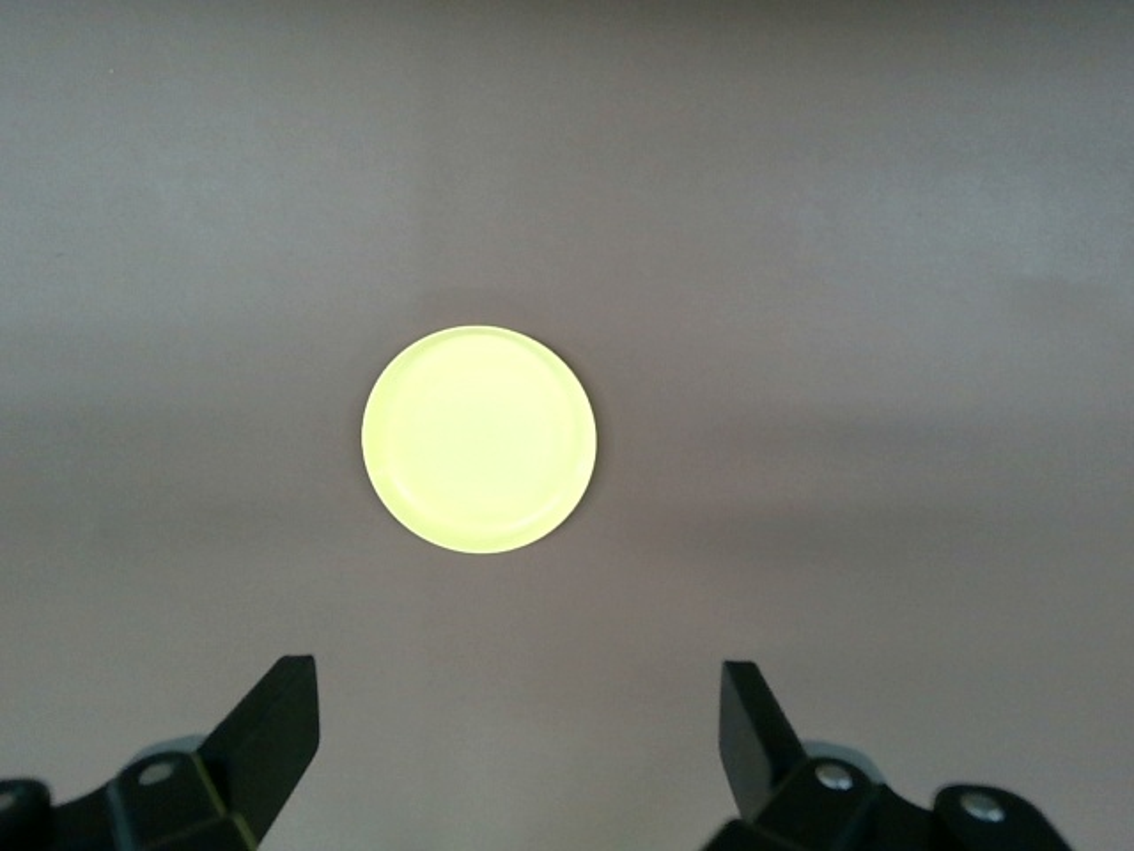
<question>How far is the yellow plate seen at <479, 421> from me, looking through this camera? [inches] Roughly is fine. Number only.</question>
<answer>22</answer>
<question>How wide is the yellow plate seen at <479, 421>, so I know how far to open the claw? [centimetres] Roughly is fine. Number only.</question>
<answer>19</answer>
